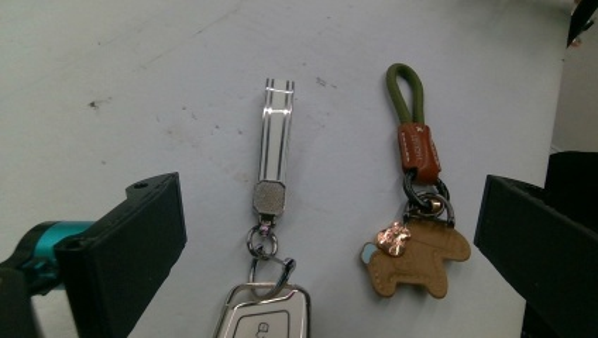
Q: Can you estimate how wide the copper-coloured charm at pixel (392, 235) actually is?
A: 0.013 meters.
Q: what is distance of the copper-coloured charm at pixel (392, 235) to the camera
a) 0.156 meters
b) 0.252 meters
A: a
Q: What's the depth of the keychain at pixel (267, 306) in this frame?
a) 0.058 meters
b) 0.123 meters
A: b
